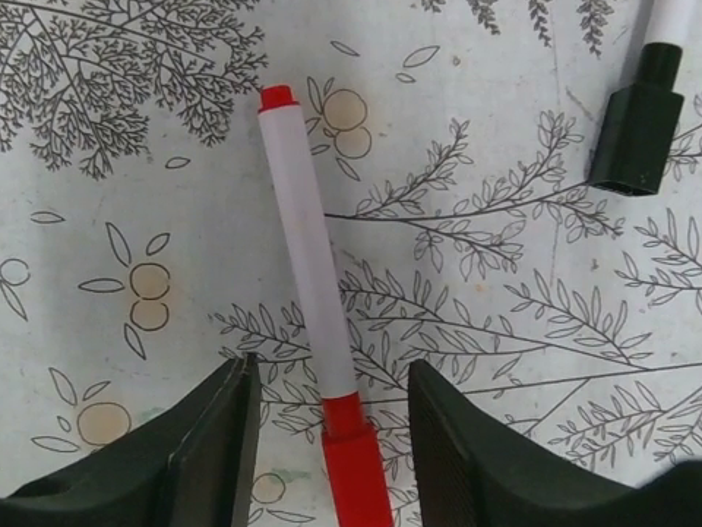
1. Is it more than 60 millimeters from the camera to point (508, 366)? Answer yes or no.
Yes.
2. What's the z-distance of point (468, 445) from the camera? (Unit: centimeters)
8.9 centimeters.
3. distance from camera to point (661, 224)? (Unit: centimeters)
15.8 centimeters.
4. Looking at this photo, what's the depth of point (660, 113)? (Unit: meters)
0.145 meters.
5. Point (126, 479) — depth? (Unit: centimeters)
7.4 centimeters.
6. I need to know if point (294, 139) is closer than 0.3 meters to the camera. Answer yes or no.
Yes.
